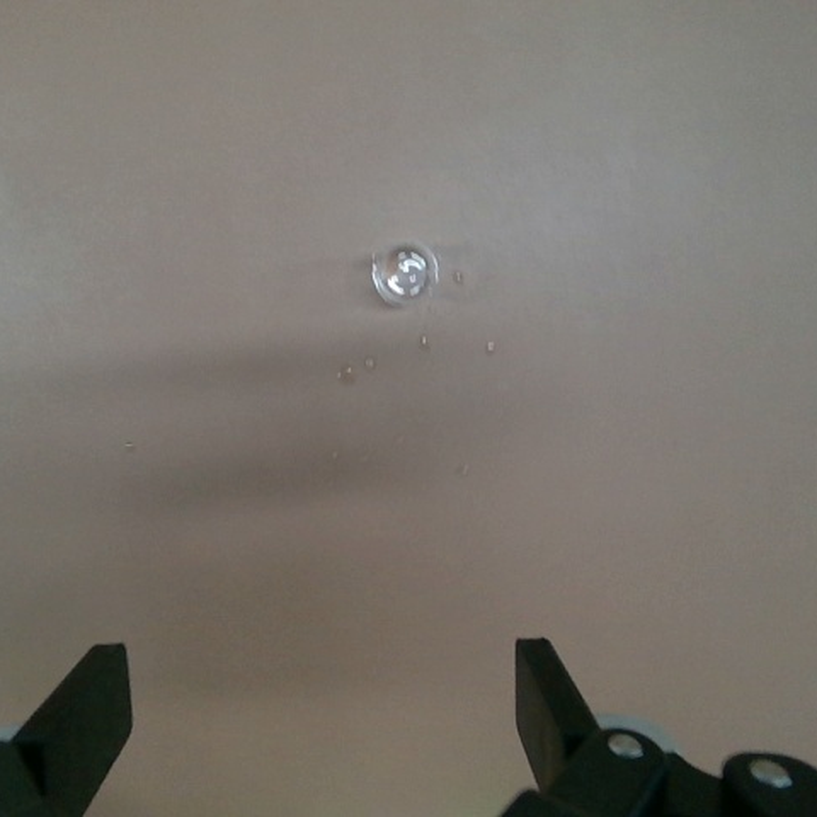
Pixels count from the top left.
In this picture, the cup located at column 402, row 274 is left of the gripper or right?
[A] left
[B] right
B
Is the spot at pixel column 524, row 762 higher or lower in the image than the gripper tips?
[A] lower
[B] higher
A
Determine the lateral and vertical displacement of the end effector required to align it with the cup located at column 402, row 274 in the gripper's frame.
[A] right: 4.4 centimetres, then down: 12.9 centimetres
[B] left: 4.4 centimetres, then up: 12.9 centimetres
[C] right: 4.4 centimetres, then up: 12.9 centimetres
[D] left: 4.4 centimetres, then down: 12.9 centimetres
C
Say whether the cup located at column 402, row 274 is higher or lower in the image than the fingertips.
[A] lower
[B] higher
B
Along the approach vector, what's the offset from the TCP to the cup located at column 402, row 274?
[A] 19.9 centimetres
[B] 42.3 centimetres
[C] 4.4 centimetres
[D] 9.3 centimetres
B
